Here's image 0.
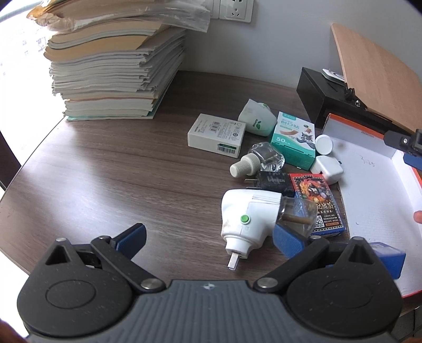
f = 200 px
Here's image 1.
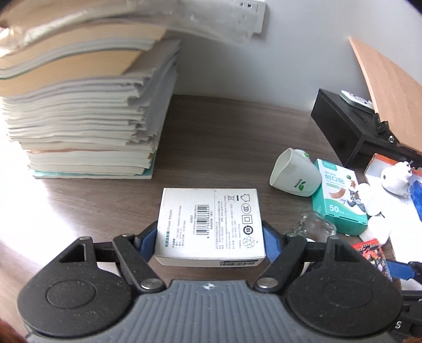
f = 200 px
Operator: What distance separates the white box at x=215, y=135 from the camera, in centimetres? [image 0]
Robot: Around 26.9 centimetres.
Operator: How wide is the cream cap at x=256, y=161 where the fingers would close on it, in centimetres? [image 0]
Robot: Something like 2.4 centimetres.
